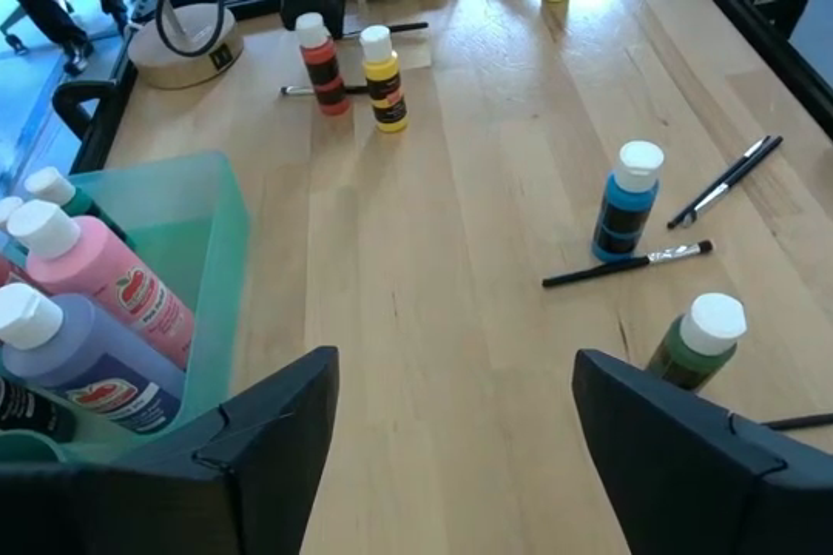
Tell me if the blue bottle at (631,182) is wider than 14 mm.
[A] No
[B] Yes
[B] Yes
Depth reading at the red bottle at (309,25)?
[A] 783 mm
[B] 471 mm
[B] 471 mm
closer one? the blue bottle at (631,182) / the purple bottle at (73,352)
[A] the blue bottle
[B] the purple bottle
[B] the purple bottle
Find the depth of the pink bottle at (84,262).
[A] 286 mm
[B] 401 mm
[A] 286 mm
